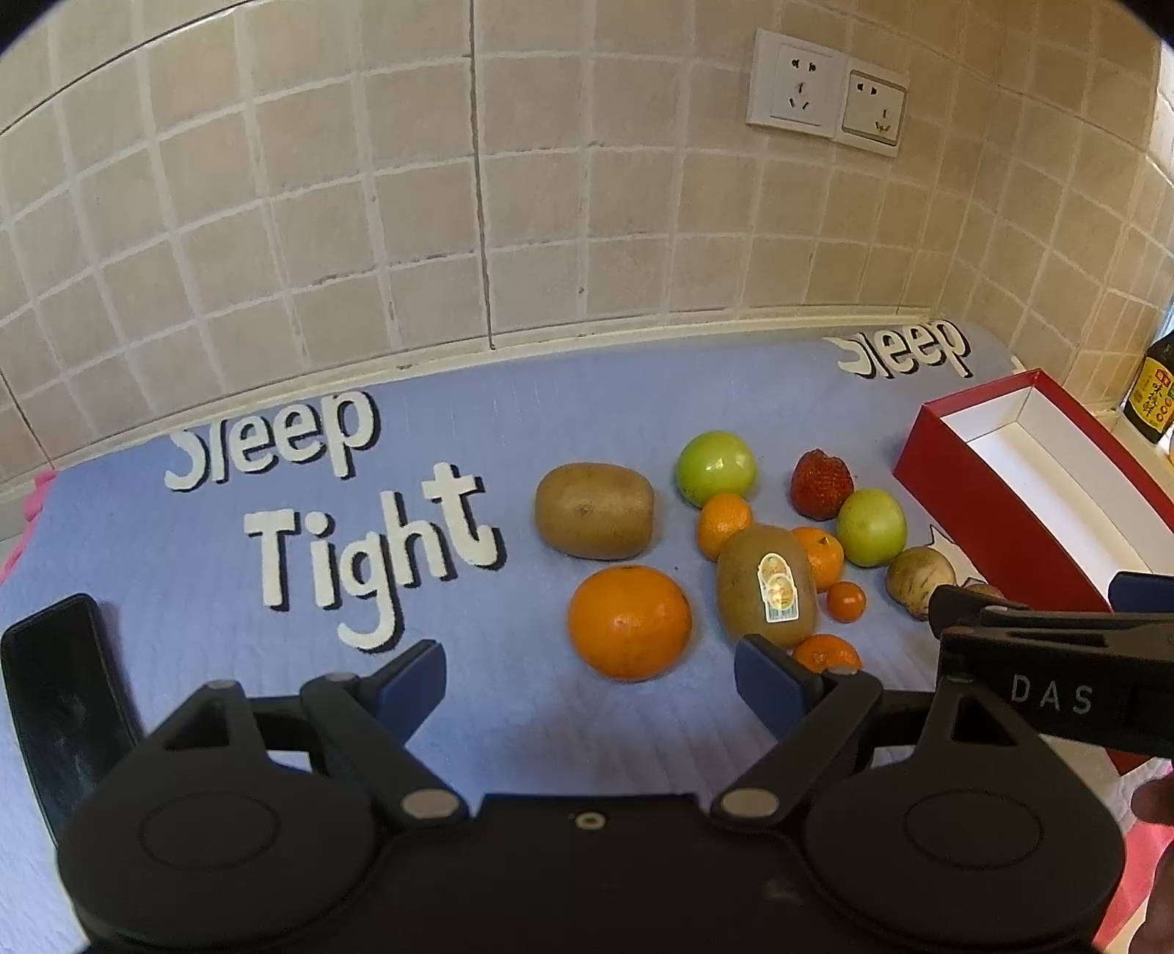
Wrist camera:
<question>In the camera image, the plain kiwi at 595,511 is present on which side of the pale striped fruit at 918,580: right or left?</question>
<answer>left</answer>
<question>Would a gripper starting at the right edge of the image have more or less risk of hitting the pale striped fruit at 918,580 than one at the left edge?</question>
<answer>more</answer>
